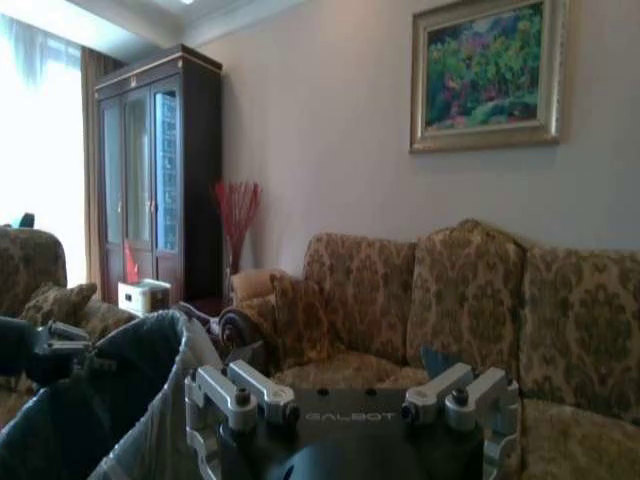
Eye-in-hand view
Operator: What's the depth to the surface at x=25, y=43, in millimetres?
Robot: The camera is 3127 mm from the surface at x=25, y=43.
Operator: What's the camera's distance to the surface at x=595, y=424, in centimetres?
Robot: Close to 125.6 cm.
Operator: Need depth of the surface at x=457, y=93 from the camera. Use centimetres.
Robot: Roughly 195.1 cm from the viewpoint.
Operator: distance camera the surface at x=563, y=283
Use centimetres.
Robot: Its depth is about 145.3 cm.
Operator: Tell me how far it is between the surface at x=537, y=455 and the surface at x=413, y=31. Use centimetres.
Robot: 183.0 cm or so.
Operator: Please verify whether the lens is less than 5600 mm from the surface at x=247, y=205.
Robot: Yes.
